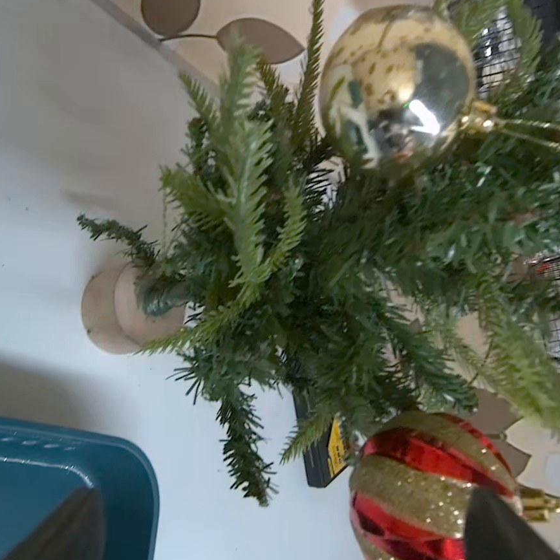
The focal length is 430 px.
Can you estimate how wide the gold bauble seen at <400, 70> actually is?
56 millimetres.

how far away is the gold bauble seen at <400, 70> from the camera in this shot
147 millimetres.

